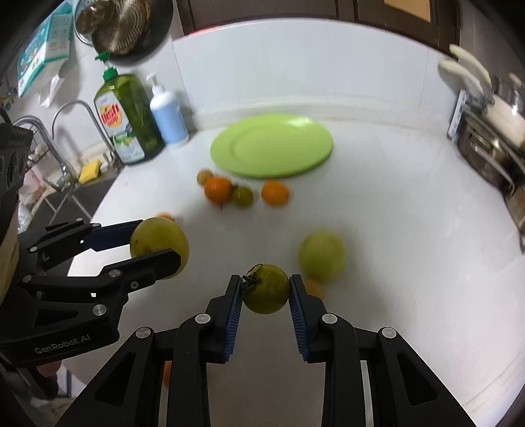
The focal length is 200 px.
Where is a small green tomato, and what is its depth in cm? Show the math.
Position in the image: (266, 288)
Edges: (264, 263), (264, 314)
Size in pixels = 314 - 263 = 51 px
True size ≈ 2.9 cm
Distance from the camera = focal length × true size / size in pixels = 200 × 2.9 / 51 = 11.4 cm
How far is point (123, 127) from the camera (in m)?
0.317
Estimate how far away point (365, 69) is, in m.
0.312
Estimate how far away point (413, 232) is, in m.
0.220
